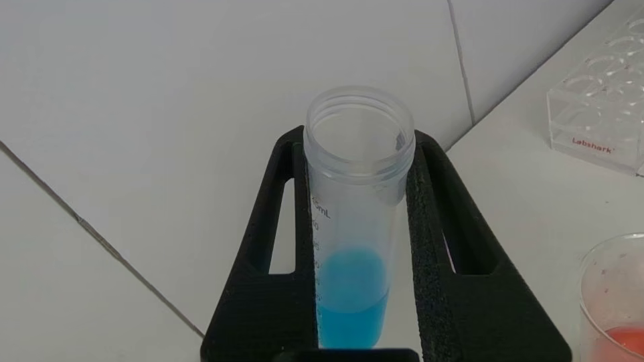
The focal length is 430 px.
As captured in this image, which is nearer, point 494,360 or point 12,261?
point 494,360

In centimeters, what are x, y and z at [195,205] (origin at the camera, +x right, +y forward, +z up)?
(-10.7, 36.6, -2.0)

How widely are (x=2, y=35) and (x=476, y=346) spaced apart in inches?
11.75

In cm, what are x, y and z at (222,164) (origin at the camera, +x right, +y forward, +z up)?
(-8.4, 36.6, 1.4)

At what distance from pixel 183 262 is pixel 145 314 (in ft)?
0.177

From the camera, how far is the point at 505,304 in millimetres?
72

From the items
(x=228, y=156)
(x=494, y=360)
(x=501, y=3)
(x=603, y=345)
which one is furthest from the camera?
(x=501, y=3)

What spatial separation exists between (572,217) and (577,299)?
3.24 inches

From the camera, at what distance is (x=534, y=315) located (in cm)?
7.0

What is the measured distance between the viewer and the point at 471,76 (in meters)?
0.516

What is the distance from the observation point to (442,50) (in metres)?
0.469

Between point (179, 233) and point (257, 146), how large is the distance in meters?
0.099

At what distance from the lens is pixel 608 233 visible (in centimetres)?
38.1

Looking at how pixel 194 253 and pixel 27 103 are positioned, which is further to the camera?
pixel 194 253

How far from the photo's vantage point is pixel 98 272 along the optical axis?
0.339 metres

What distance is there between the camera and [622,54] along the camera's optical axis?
42.4 centimetres

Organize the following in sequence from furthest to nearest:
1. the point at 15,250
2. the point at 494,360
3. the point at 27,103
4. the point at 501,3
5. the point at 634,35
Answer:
1. the point at 501,3
2. the point at 634,35
3. the point at 15,250
4. the point at 27,103
5. the point at 494,360

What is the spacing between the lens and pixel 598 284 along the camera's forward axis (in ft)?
0.896

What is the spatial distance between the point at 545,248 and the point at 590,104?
141mm

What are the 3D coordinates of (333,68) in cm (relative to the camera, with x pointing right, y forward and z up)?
(1.1, 39.4, 10.4)

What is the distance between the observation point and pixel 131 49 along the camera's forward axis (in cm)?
28.9

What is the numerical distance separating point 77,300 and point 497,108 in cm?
48.8
